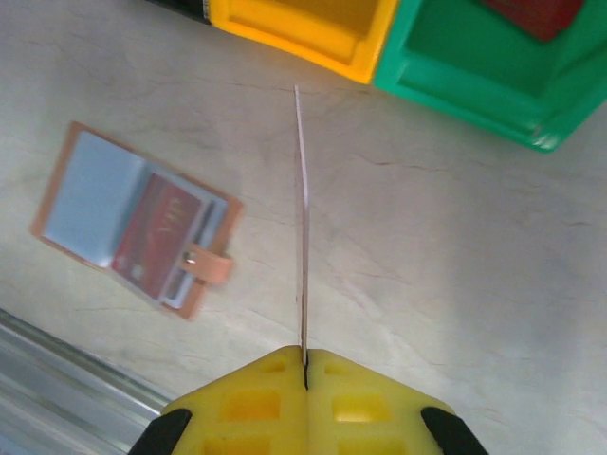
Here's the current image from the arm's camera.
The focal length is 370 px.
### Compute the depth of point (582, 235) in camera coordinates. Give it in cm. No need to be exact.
about 25 centimetres

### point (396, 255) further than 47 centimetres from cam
nope

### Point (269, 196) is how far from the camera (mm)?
about 287 millimetres

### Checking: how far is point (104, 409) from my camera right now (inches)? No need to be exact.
about 12 inches

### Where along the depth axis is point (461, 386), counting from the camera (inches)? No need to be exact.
about 11 inches

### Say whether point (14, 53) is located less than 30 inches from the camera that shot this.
yep

